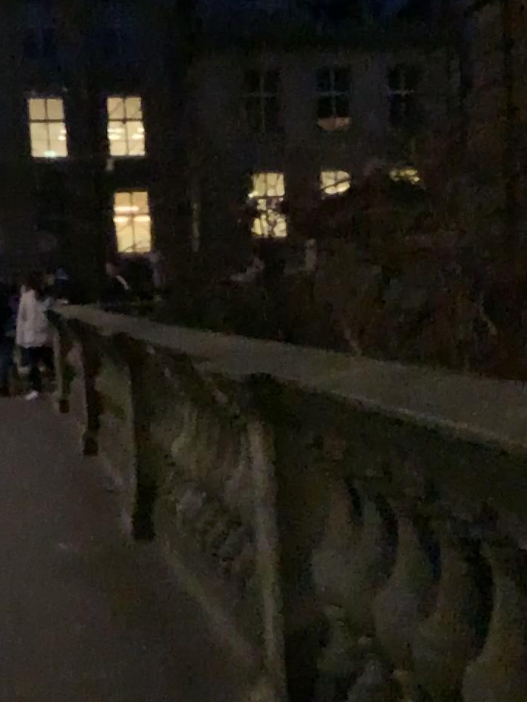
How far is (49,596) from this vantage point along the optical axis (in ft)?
16.0

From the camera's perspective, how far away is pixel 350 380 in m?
2.37

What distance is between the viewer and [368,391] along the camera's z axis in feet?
7.27

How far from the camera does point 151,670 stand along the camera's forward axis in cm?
392

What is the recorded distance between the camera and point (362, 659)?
2801 mm

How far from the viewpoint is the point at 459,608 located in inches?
90.7

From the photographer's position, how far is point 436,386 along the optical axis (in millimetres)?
2082
